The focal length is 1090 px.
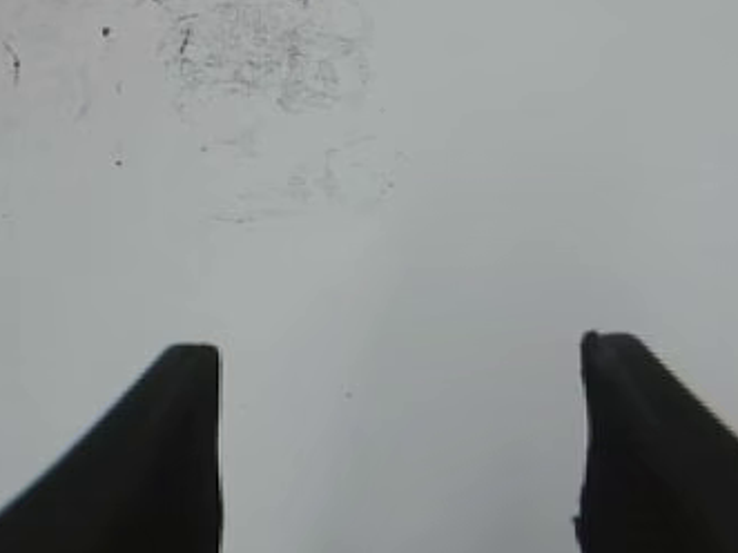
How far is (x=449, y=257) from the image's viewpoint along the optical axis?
37.2cm

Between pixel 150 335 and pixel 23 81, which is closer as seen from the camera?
pixel 150 335

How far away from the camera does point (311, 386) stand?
346 mm

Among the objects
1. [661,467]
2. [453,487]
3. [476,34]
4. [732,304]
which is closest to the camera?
[661,467]

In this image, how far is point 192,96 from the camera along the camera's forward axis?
1.296 feet

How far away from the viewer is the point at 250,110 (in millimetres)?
395

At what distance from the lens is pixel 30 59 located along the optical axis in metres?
0.396

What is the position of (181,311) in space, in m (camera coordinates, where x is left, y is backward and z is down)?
(0.060, -0.355, 0.011)

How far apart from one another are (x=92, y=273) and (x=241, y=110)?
0.266 ft

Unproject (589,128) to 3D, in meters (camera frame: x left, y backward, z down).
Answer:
(-0.083, -0.403, -0.055)

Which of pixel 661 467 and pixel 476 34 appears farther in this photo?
pixel 476 34

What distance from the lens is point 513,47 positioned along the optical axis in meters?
0.418

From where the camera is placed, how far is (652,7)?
0.434m

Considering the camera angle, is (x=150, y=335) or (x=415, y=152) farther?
(x=415, y=152)

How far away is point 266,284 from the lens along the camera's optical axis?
1.186 feet

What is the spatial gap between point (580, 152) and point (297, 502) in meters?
0.164

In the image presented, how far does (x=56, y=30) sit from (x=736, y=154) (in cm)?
25.6

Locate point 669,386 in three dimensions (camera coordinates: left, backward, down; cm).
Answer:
(-2.9, -10.4, 1.1)

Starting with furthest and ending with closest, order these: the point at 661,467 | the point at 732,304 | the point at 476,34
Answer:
the point at 476,34 > the point at 732,304 > the point at 661,467

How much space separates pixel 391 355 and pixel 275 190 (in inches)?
2.86

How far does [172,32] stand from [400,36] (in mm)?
86

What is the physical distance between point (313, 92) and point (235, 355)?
10.8 centimetres

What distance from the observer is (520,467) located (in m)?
0.339
